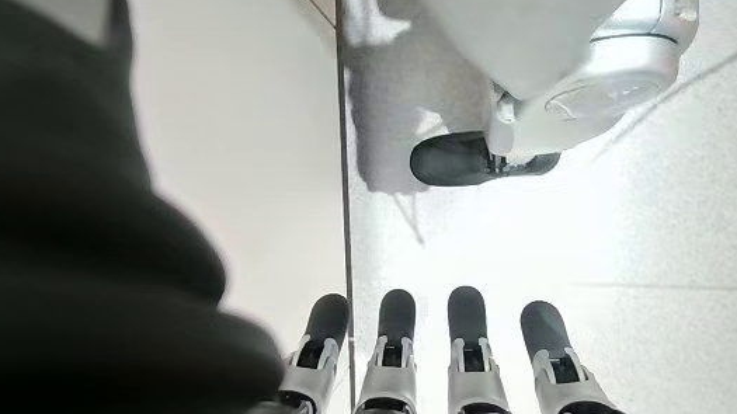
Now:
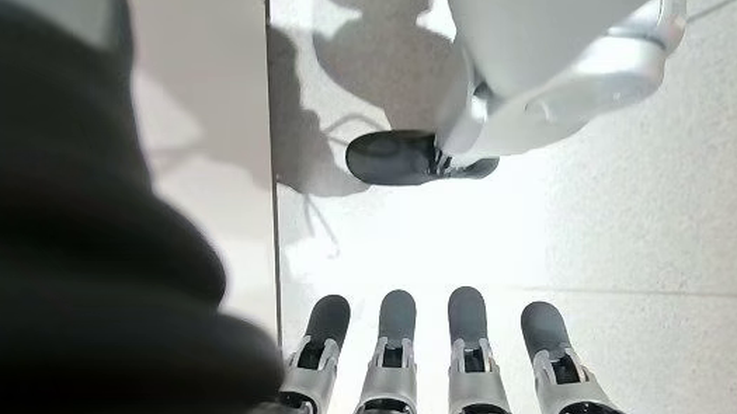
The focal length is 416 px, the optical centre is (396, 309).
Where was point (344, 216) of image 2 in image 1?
[410, 217]
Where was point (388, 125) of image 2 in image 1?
[446, 129]
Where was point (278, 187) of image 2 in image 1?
[350, 190]
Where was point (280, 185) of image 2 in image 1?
[351, 189]
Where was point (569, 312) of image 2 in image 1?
[639, 309]
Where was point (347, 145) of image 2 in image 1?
[411, 149]
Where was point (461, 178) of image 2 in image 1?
[520, 176]
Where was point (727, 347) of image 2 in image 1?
out of view
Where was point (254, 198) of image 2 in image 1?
[326, 200]
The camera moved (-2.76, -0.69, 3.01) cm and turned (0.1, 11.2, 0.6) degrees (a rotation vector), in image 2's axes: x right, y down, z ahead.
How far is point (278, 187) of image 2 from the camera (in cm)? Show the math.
Match in image 1: (350, 190)
Lens distortion: small
Corrected for the turn = (350, 190) rotated by (-0.1, -11.2, -0.6) degrees = (263, 187)
Shift in x = 263 − 278 = -15 px
Pixels from centre = 263 − 396 = -133 px
Depth = (focal length × move right − pixels from centre × move ahead) ÷ shift = (416 × (-2.76) − (-133) × 3.01) ÷ (-15) = (-1148.16 − (-400.33)) ÷ (-15) = -747.83 ÷ (-15) = 49.9 cm
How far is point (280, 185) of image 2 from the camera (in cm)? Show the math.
Match in image 1: (351, 189)
Lens distortion: small
Corrected for the turn = (351, 189) rotated by (-0.1, -11.2, -0.6) degrees = (265, 186)
Shift in x = 265 − 280 = -15 px
Pixels from centre = 265 − 396 = -131 px
Depth = (focal length × move right − pixels from centre × move ahead) ÷ shift = (416 × (-2.76) − (-131) × 3.01) ÷ (-15) = (-1148.16 − (-394.31)) ÷ (-15) = -753.85 ÷ (-15) = 50.3 cm
